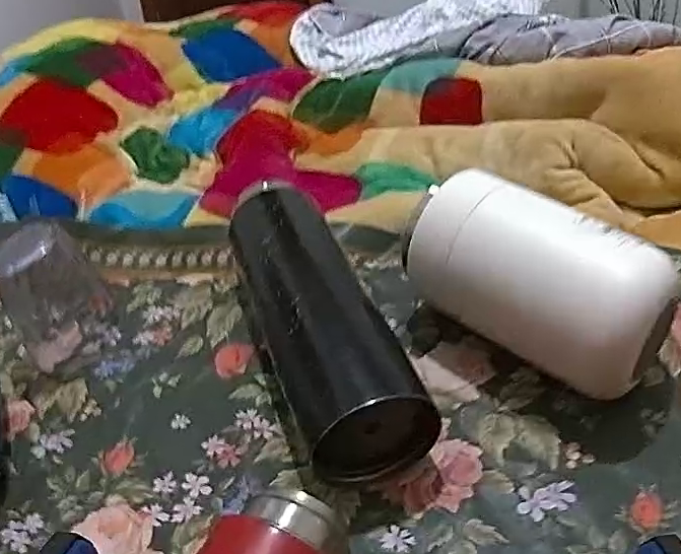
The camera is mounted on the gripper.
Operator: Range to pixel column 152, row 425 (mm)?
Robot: Approximately 324 millimeters.
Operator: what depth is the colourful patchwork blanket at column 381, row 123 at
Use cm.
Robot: Maybe 77.0 centimeters.
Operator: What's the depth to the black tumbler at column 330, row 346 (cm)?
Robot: It's roughly 27.2 centimeters from the lens.
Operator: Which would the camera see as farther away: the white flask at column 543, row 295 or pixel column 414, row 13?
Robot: My answer is pixel column 414, row 13.
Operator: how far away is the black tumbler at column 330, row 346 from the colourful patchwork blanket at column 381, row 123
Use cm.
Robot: I get 54.8 centimeters.
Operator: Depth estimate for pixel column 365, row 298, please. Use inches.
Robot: 12.0 inches.
